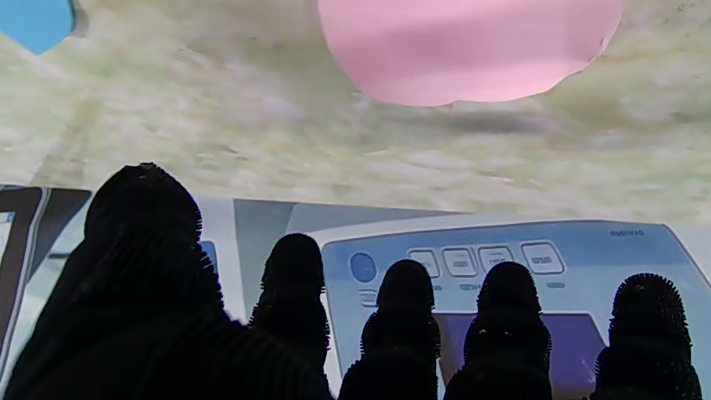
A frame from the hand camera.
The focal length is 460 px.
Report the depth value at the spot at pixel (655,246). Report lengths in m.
0.373 m

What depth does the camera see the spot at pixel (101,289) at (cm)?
7.0 cm

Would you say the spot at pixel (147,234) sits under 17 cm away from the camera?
yes

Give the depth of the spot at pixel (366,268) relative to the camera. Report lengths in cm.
43.7 cm

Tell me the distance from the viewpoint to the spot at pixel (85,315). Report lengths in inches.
2.6 in

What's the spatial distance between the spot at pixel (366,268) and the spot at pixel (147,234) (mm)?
367 mm

